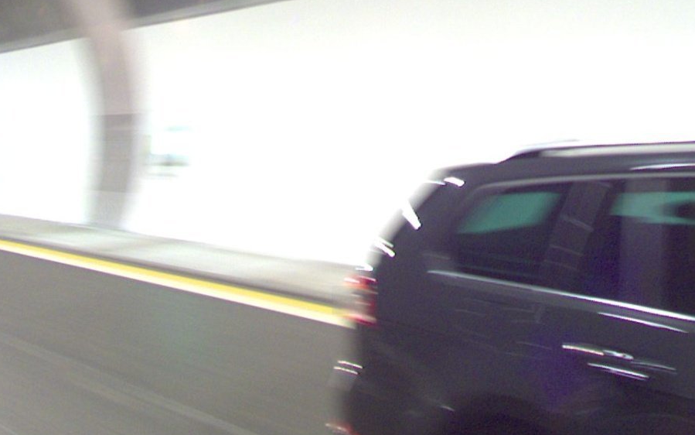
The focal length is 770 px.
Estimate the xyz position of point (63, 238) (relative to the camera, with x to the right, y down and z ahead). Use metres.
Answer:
(-3.82, 0.25, 10.80)

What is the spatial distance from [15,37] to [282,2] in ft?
24.3

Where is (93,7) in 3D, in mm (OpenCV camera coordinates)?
(-3941, -3186, 12005)

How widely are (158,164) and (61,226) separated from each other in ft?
6.24

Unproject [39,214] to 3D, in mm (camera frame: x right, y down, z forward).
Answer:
(-5405, -95, 14081)

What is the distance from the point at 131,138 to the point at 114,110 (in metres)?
0.60

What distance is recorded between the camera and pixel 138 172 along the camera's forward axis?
12.1 m

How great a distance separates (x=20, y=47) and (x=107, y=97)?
9.68ft

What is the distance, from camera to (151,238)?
35.1 feet

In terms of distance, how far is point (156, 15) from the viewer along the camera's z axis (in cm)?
1100

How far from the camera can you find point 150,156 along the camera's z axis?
38.8 ft

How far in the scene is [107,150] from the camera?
12697 mm

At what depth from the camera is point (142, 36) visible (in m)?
11.5

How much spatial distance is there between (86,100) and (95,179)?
4.39 feet

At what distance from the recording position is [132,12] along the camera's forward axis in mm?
11353

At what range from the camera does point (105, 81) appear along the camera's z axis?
12.5 metres

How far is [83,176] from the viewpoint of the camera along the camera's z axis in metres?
13.3

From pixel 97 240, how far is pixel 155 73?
255 cm
